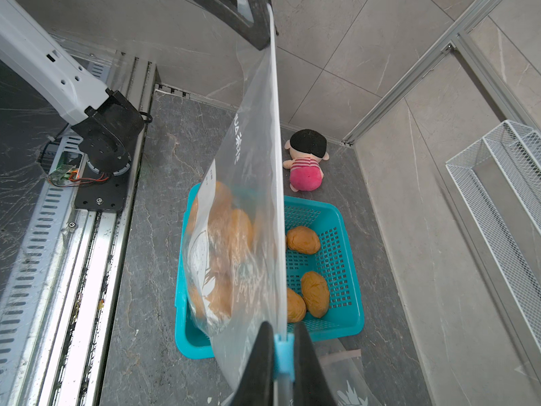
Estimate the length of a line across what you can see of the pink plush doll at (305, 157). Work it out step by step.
Real size ~ 17.4 cm
Endpoints: (304, 129), (307, 190)
Size in pixels = sqrt((307 - 304)**2 + (190 - 129)**2) = 61 px
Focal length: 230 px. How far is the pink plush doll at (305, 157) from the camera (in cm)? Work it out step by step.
Distance from the camera = focal length * real size / size in pixels = 230 * 17.4 / 61 = 65.6 cm
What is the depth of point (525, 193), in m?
0.427
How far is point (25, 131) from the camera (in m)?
0.408
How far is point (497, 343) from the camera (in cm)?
50.3
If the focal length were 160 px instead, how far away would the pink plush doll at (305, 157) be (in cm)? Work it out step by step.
Distance from the camera = focal length * real size / size in pixels = 160 * 17.4 / 61 = 45.6 cm
